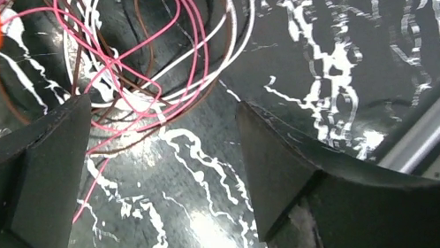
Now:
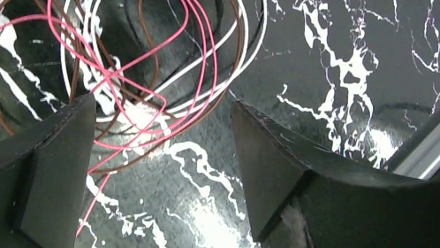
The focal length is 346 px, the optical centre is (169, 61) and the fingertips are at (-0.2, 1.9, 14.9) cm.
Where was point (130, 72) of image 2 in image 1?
[127, 62]
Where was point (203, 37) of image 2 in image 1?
[195, 30]
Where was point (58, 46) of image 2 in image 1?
[62, 37]
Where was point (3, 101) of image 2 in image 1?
[11, 88]
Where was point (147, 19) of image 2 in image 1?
[143, 13]
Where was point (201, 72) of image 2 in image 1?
[192, 62]
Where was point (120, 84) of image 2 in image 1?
[118, 73]
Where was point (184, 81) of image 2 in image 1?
[177, 71]
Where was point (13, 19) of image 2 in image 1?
[21, 11]
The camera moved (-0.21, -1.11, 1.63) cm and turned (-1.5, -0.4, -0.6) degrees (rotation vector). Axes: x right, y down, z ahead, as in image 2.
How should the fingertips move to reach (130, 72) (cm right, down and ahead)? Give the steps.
Same point in image 1: (127, 62)
Lens distortion: small
Corrected for the turn = (127, 62) rotated by (1.5, 0.4, 0.6) degrees = (129, 53)
Parallax in y = 53 - 72 = -19 px
Pixels from centre = 53 - 61 = -8 px
Depth = (focal length × move down - pixels from centre × move ahead) / parallax = (346 × (-1.11) - (-8) × 1.63) / (-19) = (-384.06 - (-13.04)) / (-19) = -371.02 / (-19) = 19.5 cm
Right of the camera = (x - centre x) × depth / focal length = (130 - 169) × 19.5 / 346 = -2.2 cm
Down from the camera = (y - centre y) × depth / focal length = (72 - 61) × 19.5 / 346 = 0.6 cm
Offset = (right, down, depth) - fingertips = (-2.2, 0.6, 19.5) - (-0.2, 1.9, 14.9) = (-2.0, -1.3, 4.6) cm
Would the fingertips close on that exact spot? no
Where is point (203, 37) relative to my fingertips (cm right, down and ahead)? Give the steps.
Same point in image 1: (195, 30)
Lens distortion: small
Corrected for the turn = (195, 30) rotated by (1.5, 0.4, 0.6) degrees = (198, 21)
Parallax in y = 21 - 37 = -16 px
Pixels from centre = 21 - 61 = -40 px
Depth = (focal length × move down - pixels from centre × move ahead) / parallax = (346 × (-1.11) - (-40) × 1.63) / (-16) = (-384.06 - (-65.2)) / (-16) = -318.86 / (-16) = 19.9 cm
Right of the camera = (x - centre x) × depth / focal length = (203 - 169) × 19.9 / 346 = 2.0 cm
Down from the camera = (y - centre y) × depth / focal length = (37 - 61) × 19.9 / 346 = -1.4 cm
Offset = (right, down, depth) - fingertips = (2.0, -1.4, 19.9) - (-0.2, 1.9, 14.9) = (2.2, -3.3, 5.0) cm
Would the fingertips close on that exact spot? no
